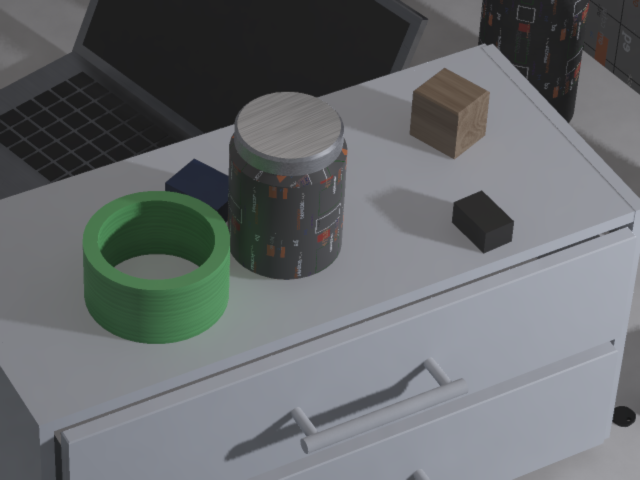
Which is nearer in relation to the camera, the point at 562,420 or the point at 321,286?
the point at 321,286

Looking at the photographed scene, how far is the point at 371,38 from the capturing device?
2058 mm

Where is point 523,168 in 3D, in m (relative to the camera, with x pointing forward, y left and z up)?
(1.834, -0.142, 0.050)

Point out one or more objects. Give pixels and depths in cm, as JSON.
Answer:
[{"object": "jar", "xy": [286, 185], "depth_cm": 167.7}]

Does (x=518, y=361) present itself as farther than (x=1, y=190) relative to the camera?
No

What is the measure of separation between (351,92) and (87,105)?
15.28 inches

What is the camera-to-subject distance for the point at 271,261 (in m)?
1.722

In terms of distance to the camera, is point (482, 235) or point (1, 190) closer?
point (482, 235)

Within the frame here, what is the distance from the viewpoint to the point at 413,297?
5.714 ft

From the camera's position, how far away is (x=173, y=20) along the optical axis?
218.7 cm

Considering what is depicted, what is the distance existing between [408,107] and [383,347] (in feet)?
0.716

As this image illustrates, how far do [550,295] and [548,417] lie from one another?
0.128 m

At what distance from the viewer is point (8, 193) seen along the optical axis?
2123mm

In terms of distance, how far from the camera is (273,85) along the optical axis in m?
2.124

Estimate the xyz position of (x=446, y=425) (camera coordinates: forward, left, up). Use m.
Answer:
(1.830, -0.088, -0.130)

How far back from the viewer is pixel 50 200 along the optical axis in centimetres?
179.0

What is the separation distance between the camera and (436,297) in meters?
1.750

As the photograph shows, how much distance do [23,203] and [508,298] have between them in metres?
0.336
